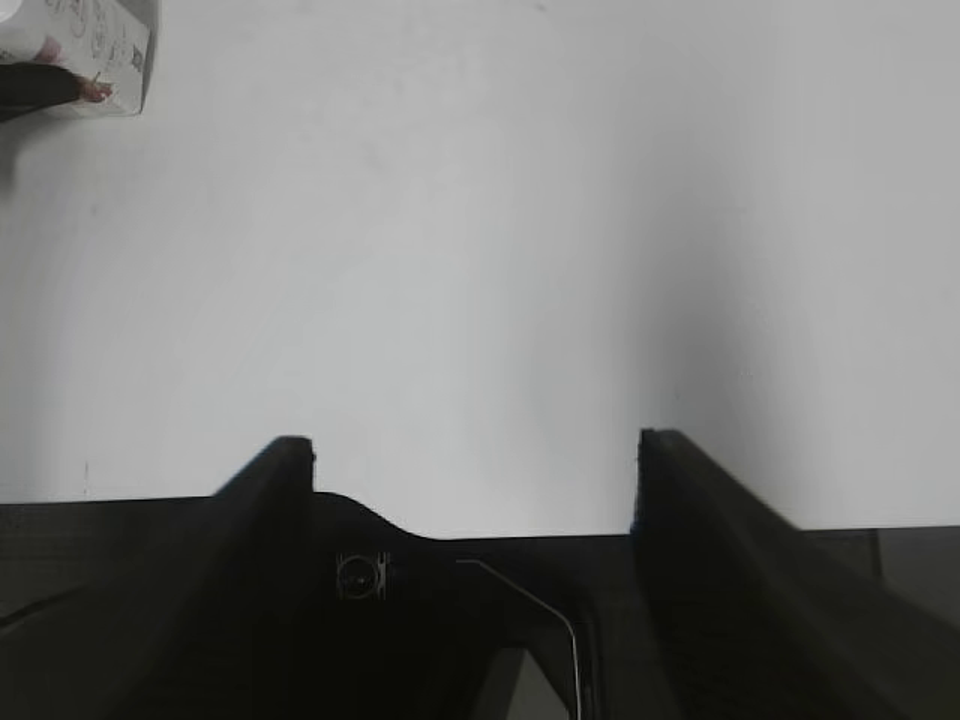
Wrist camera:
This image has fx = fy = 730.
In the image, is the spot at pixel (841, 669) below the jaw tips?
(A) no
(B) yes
B
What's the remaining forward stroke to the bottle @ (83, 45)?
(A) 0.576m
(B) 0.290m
B
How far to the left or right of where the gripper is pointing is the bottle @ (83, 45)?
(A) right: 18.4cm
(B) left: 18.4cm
B
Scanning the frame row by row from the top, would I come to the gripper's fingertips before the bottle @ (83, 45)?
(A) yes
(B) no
B
